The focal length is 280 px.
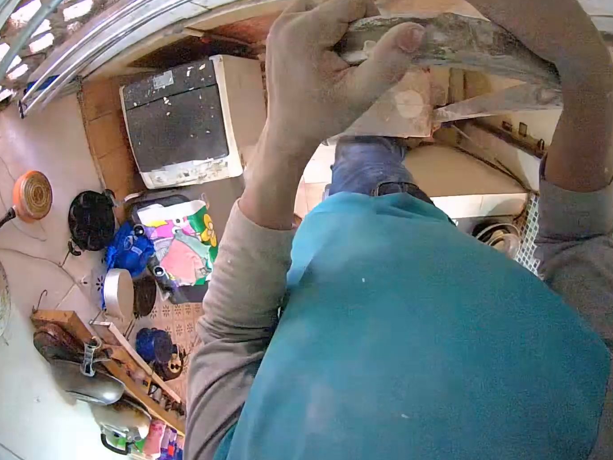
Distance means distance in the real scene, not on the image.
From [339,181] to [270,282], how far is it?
0.374m

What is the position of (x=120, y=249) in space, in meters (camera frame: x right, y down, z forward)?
(-0.911, 0.097, 1.115)

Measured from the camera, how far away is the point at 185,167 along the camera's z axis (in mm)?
1146

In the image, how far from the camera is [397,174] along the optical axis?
50.7 centimetres

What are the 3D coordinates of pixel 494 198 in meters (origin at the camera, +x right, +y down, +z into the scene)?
(0.978, -0.161, 1.181)

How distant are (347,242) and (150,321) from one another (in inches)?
58.14

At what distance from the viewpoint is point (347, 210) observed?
360mm

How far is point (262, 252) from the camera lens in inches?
9.14

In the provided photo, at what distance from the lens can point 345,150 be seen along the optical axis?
0.621 metres

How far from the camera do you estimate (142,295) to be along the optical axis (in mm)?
1271

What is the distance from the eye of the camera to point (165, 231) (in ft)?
4.158

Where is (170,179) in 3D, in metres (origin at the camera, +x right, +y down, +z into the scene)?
(-0.652, -0.238, 1.188)

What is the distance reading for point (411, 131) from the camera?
0.595 meters

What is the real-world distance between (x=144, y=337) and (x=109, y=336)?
0.387 m

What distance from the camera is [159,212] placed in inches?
48.24
